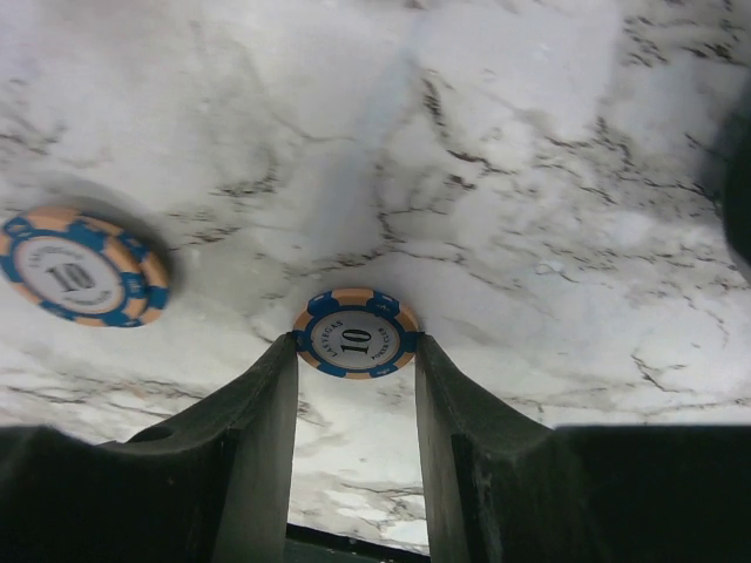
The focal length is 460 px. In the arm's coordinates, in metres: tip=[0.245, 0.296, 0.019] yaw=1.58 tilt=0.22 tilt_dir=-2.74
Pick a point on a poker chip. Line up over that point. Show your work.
Poker chip: at (353, 333)
Spot straight below the gripper: (359, 344)
Error right in the picture ≈ -0.002 m
Error up in the picture ≈ 0.005 m
Picture right, in the arm's axes = (cos(yaw), sin(yaw)) = (cos(1.58), sin(1.58)) = (-0.009, 1.000)
Picture up, in the arm's axes = (-sin(yaw), cos(yaw)) = (-1.000, -0.009)
Move = error right × picture right + error up × picture up = -0.002 × (-0.009, 1.000) + 0.005 × (-1.000, -0.009) = (-0.005, -0.002) m
Target = tip + move = (0.245, 0.296) + (-0.005, -0.002) = (0.240, 0.294) m
Distance to move = √((-0.005)² + (-0.002)²) = 0.005 m
Lined up already (within 0.02 m)? 0.005 < 0.02, so yes
